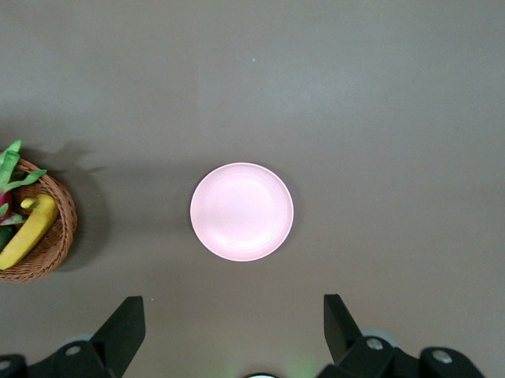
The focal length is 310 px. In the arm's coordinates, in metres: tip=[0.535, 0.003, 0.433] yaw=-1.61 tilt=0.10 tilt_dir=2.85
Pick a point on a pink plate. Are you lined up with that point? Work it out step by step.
Pink plate: pixel (241, 212)
Spot straight below the gripper: (251, 174)
Offset right in the image: about -0.023 m
Offset up in the image: about -0.076 m
Image right, in the arm's axes = (cos(yaw), sin(yaw)) = (cos(-1.61), sin(-1.61)) = (-0.039, -0.999)
Image up, in the arm's axes = (-sin(yaw), cos(yaw)) = (0.999, -0.039)
Move = offset right * image right + offset up * image up = -0.023 * (-0.039, -0.999) + (-0.076) * (0.999, -0.039) = (-0.075, 0.026) m
Goal = tip + move = (0.535, 0.003) + (-0.075, 0.026) = (0.460, 0.029) m
Length of the move = sqrt((-0.075)^2 + 0.026^2) = 0.079 m
Lined up (within 0.02 m)? 0.079 >= 0.02, so no
